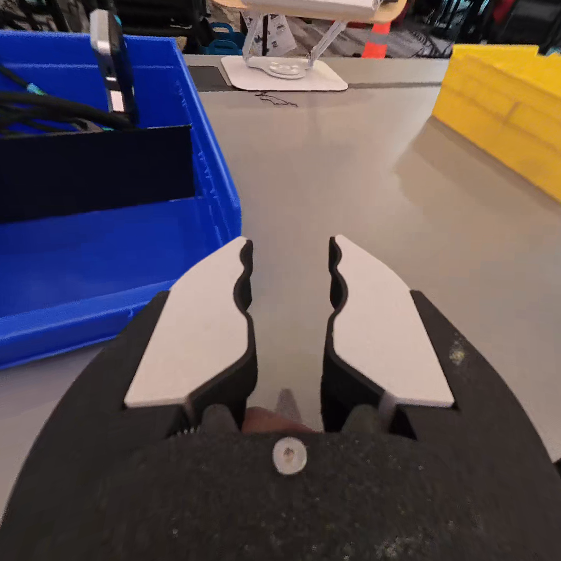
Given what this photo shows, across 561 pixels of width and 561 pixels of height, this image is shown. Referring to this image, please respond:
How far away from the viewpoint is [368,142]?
0.40 m

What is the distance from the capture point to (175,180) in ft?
0.88

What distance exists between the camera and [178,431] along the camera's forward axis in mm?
65

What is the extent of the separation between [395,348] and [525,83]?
0.48 m

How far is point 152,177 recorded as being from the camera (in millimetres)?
259

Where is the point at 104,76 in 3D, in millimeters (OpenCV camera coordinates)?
(-139, -163, 219)

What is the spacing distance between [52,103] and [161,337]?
0.22 meters

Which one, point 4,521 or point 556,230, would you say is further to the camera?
point 556,230

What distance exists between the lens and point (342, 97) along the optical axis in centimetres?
49.4

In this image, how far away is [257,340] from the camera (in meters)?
0.21

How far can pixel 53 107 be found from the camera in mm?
195

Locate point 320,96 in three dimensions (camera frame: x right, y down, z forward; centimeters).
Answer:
(7.5, -33.9, 48.7)

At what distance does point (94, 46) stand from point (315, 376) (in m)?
0.29

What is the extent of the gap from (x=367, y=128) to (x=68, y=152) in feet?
1.31

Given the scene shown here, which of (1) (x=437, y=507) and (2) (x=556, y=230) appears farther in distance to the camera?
(2) (x=556, y=230)

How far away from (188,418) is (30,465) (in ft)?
0.09

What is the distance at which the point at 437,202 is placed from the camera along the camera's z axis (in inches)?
13.03

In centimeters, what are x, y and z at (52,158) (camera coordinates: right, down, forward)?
(-17.5, -9.6, 22.0)

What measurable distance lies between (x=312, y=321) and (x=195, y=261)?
11.2cm

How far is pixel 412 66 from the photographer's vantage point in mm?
652
